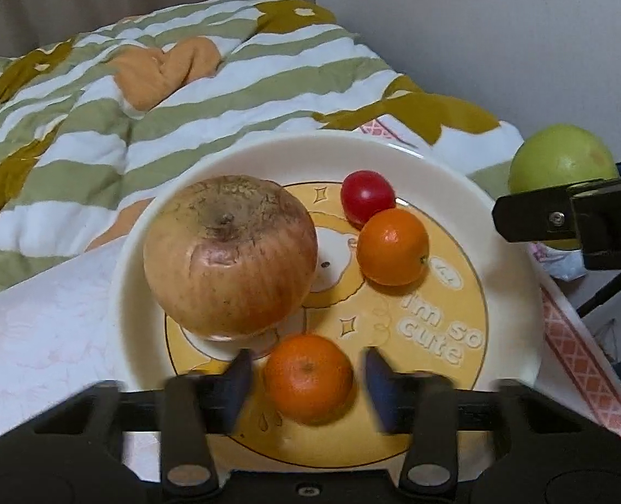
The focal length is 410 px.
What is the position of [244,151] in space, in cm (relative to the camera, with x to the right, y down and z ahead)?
(-3.8, -5.7, 22.5)

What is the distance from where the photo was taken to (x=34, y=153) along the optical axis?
53.5 cm

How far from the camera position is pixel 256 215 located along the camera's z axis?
15.2cm

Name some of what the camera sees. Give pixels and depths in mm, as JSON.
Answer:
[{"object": "cherry tomato", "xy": [368, 195], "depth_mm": 214}, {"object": "cream plate", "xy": [256, 148], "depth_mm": 227}, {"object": "mandarin", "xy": [392, 246], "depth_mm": 185}, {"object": "large brownish apple", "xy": [228, 257], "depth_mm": 140}, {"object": "pink-and-white towel", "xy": [10, 350], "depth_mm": 180}]

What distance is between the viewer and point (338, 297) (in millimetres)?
202

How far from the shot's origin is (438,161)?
22.3 cm

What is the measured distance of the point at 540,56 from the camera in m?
0.544

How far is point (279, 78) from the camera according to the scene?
2.149 ft

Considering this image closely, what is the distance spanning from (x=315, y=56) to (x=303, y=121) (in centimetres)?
26.4

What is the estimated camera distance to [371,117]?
46.8 centimetres

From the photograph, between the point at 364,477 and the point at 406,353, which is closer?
the point at 364,477

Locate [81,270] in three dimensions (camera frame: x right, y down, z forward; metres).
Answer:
(-0.141, 0.010, 0.222)

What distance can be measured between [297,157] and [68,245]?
35.5 centimetres

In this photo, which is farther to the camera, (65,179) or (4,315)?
(65,179)

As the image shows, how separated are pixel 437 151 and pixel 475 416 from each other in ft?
1.222

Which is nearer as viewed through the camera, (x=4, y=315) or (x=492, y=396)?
(x=492, y=396)

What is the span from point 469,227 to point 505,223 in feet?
0.285

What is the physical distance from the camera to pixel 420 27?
768 mm
